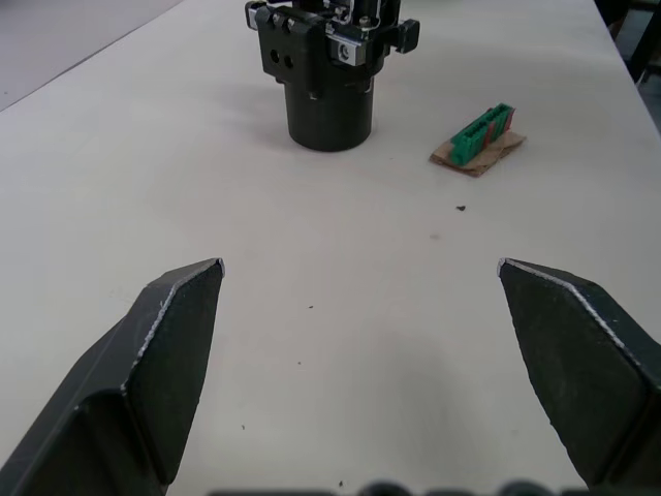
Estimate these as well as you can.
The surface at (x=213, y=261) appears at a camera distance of 9.9 cm.
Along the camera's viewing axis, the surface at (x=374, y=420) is 12.0 cm out.
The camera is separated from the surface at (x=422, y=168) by 21.3 cm.
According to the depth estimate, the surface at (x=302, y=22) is 17.8 cm from the camera.
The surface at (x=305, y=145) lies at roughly 22.9 cm from the camera.
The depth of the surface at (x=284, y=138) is 23.9 cm.
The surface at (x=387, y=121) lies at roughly 24.8 cm from the camera.
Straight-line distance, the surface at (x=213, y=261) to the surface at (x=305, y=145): 14.5 cm.
